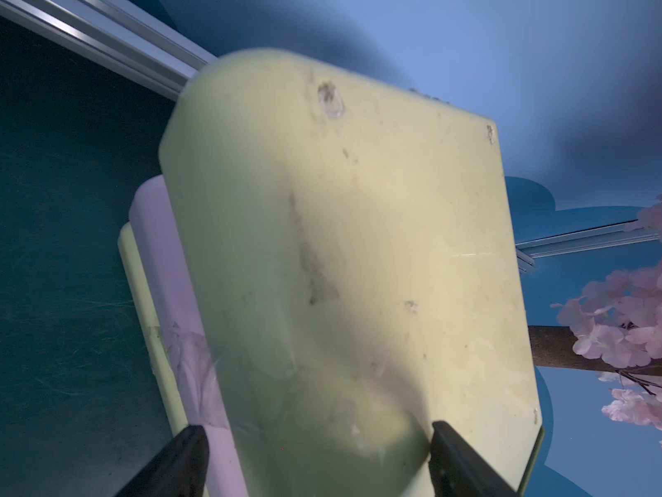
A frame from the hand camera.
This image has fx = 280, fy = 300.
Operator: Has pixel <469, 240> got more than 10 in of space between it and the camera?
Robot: no
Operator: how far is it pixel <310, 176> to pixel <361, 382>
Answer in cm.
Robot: about 5.5 cm
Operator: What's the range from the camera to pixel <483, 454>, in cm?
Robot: about 12.2 cm
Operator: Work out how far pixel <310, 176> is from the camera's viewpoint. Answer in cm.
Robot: about 7.4 cm
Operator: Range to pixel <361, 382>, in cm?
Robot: about 7.7 cm
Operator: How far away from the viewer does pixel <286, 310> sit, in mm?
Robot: about 68 mm
